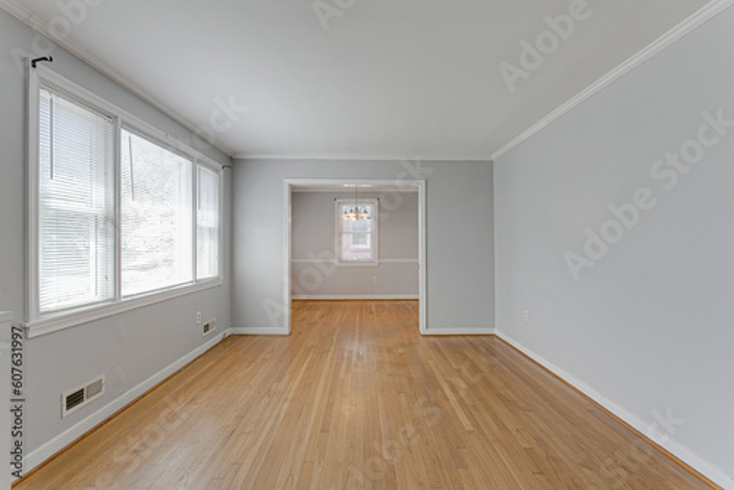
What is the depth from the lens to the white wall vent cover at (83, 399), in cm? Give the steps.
Edge pixels: (61, 407), (104, 380)
Actual size across the line of sight ≈ 33.8 cm
Size in pixels = sqrt((104 - 61)^2 + (407 - 380)^2) = 51 px
Focal length ≈ 340 px
Depth = focal length * actual size / size in pixels = 340 * 33.8 / 51 = 225.3 cm
